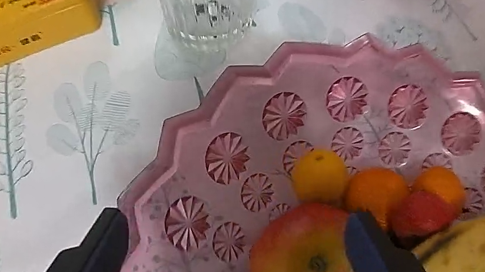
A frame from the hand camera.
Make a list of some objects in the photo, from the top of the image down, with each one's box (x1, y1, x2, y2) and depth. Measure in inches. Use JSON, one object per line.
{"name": "orange tangerine", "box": [411, 166, 466, 214], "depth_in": 7.3}
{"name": "orange tangerine", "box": [343, 167, 410, 231], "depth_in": 7.6}

